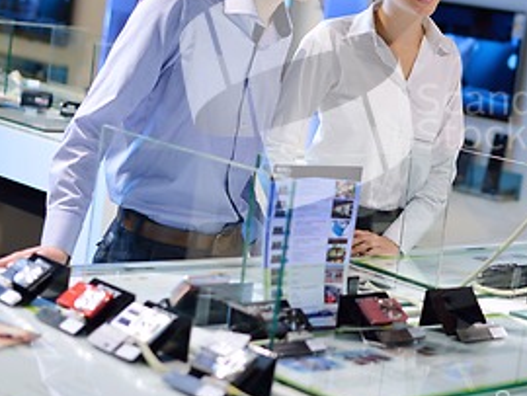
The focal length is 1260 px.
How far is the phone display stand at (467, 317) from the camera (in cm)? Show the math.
Edge pixels: (421, 326), (498, 326)
Actual size ~ 14.3 cm
Apparent size = 498 - 421 = 77 px
Distance from the camera = focal length * actual size / apparent size = 1260 * 14.3 / 77 = 234.0 cm
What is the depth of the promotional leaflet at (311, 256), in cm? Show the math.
Edge pixels: (318, 165), (312, 328)
Actual size ~ 26.7 cm
Apparent size = sqrt((318 - 312)**2 + (328 - 165)**2) = 163 px
Distance from the camera = focal length * actual size / apparent size = 1260 * 26.7 / 163 = 206.4 cm
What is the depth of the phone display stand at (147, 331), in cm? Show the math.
Edge pixels: (87, 337), (189, 337)
Actual size ~ 15.7 cm
Apparent size = 189 - 87 = 102 px
Distance from the camera = focal length * actual size / apparent size = 1260 * 15.7 / 102 = 193.9 cm
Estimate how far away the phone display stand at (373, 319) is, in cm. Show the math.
Edge pixels: (337, 310), (421, 337)
Actual size ~ 15.3 cm
Apparent size = sqrt((421 - 337)**2 + (337 - 310)**2) = 88 px
Distance from the camera = focal length * actual size / apparent size = 1260 * 15.3 / 88 = 219.1 cm
